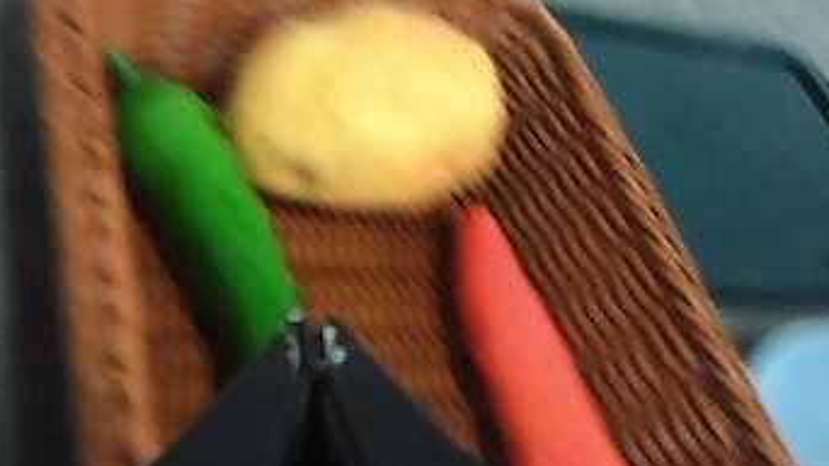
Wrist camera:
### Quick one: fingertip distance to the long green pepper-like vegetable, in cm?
17.1 cm

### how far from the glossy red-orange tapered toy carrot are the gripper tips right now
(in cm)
19.6 cm

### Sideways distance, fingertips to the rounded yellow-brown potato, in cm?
1.4 cm to the right

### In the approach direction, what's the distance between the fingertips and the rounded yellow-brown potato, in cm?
18.7 cm

